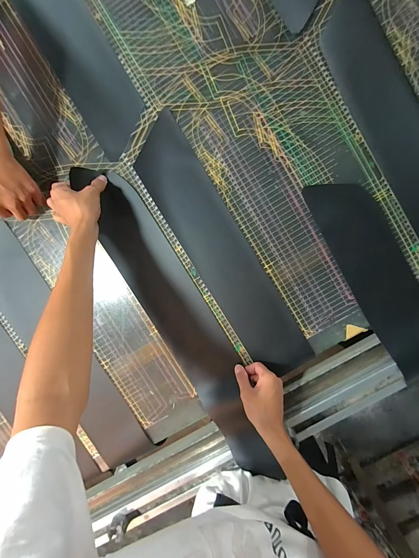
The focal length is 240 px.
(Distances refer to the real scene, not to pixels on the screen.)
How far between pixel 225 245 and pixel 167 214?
0.127m

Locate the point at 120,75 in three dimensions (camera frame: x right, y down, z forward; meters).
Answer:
(-0.167, -0.385, 0.458)

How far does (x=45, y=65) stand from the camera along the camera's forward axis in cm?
46.5

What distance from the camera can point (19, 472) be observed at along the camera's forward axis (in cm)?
20.4

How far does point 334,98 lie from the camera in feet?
1.456

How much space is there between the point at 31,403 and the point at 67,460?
0.070 meters

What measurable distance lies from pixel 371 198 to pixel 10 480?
62.5 cm

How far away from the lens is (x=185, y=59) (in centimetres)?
45.2

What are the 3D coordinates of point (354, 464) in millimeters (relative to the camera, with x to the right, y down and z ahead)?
(744, 954, 1245)

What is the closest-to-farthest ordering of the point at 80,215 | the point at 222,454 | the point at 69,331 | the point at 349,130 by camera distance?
the point at 69,331
the point at 80,215
the point at 349,130
the point at 222,454

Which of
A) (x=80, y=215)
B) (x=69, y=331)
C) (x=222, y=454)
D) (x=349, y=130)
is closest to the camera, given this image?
(x=69, y=331)

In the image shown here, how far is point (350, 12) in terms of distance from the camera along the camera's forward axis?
413 millimetres

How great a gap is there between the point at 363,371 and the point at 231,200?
16.68 inches

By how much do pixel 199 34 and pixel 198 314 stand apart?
0.524m

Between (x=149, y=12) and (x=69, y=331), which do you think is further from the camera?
(x=149, y=12)

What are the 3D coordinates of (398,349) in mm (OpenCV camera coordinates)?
(378, 142, 486)

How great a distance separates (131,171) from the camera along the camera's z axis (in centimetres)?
47.1

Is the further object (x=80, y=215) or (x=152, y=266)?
(x=152, y=266)

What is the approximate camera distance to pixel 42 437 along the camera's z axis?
227 mm

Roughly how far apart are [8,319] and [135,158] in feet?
1.371

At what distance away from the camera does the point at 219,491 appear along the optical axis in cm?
43.6

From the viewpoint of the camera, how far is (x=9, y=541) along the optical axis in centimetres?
17.3

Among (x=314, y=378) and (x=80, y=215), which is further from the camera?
(x=314, y=378)
